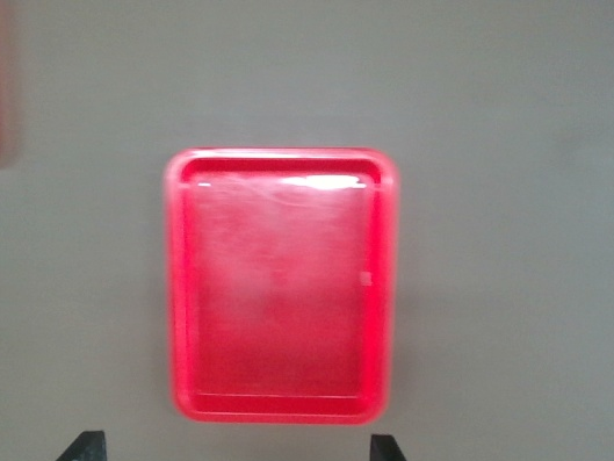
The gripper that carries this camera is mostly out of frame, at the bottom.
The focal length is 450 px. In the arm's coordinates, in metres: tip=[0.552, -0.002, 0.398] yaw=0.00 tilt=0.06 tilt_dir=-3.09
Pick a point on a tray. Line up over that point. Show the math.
Tray: pixel (283, 232)
Going straight down, the gripper lands at: (278, 290)
Offset right in the image ≈ 0.007 m
Offset up in the image ≈ 0.071 m
Image right, in the arm's axes = (cos(yaw), sin(yaw)) = (cos(0.00), sin(0.00)) = (1.000, 0.000)
Image up, in the arm's axes = (-sin(yaw), cos(yaw)) = (0.000, 1.000)
Move = offset right × image right + offset up × image up = 0.007 × (1.000, 0.000) + 0.071 × (0.000, 1.000) = (0.007, 0.071) m
Target = tip + move = (0.552, -0.002) + (0.007, 0.071) = (0.559, 0.069) m
Length of the move = √(0.007² + 0.071²) = 0.071 m
Lined up before moving (within 0.02 m)? 0.071 ≥ 0.02, so no
